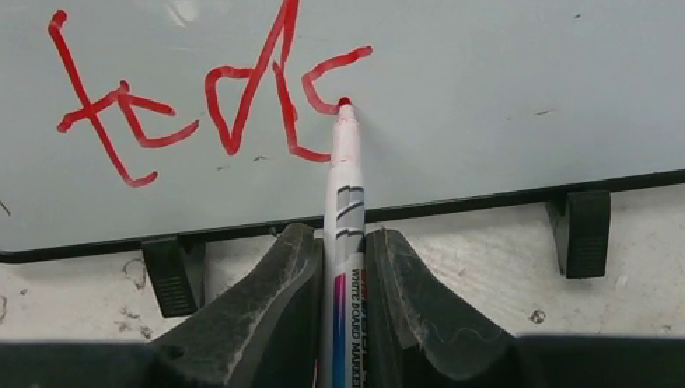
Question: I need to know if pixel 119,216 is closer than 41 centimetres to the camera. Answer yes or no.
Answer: Yes

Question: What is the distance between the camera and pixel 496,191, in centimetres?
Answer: 20.2 centimetres

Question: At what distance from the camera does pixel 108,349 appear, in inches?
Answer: 1.3 inches

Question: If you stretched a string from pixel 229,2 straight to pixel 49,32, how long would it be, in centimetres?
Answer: 5.2 centimetres

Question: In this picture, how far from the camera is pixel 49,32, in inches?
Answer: 6.6 inches

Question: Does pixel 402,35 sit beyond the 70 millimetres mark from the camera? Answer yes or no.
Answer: Yes

